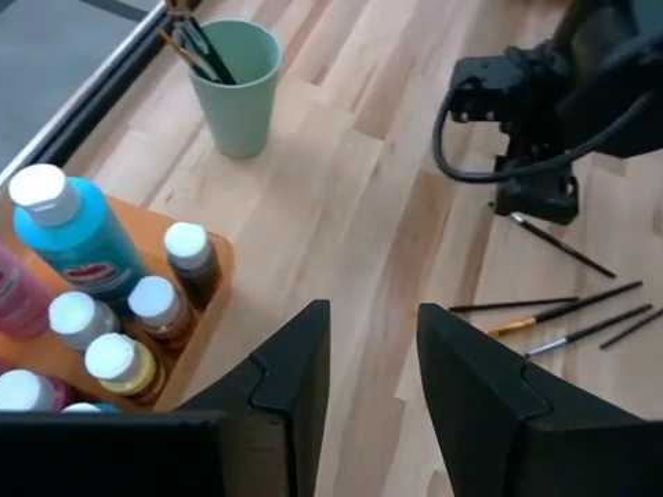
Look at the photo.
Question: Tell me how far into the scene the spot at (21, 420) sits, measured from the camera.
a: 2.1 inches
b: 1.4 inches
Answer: b: 1.4 inches

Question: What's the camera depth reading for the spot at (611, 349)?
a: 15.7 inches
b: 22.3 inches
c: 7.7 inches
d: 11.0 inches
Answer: a: 15.7 inches

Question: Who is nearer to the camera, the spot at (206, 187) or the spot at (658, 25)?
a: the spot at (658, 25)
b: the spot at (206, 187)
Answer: a: the spot at (658, 25)

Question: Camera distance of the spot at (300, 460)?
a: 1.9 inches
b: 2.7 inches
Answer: b: 2.7 inches

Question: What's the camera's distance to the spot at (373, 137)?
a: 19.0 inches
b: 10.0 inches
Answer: a: 19.0 inches

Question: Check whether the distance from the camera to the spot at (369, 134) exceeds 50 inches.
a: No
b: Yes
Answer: a: No

